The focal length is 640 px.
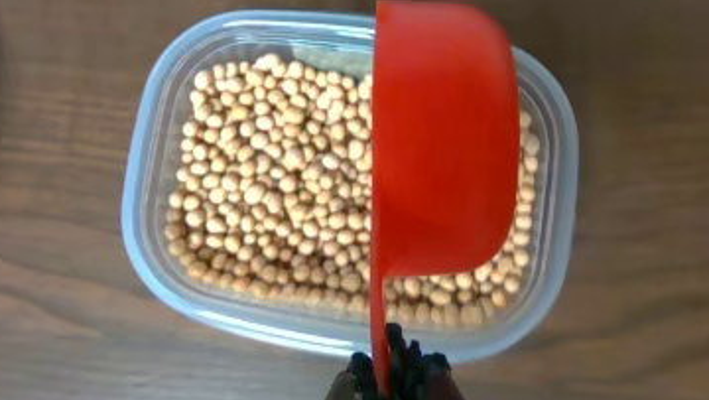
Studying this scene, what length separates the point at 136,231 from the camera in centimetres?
23.1

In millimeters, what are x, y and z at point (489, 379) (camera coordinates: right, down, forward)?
(60, 80, 285)

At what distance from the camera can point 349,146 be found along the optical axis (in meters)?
0.25

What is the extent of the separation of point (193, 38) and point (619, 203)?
0.20 m

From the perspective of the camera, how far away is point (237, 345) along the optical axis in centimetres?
29.7

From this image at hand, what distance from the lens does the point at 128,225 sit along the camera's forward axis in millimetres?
230

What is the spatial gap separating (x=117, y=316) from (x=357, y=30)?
176 millimetres

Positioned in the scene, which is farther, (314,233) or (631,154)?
(631,154)

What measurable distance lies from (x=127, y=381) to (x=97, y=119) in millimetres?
125

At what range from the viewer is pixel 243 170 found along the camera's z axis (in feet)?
0.82

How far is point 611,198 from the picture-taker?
0.29 metres

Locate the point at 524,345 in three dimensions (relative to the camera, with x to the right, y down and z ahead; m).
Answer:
(0.076, 0.065, 0.285)

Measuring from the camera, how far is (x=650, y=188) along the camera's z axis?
28.6 cm

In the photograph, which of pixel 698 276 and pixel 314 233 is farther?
pixel 698 276

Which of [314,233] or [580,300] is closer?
[314,233]

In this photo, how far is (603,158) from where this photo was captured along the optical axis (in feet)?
0.95

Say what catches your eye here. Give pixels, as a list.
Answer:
- clear bean-filled tub (142,209)
- red plastic scoop (442,131)

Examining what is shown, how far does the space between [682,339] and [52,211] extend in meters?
0.30
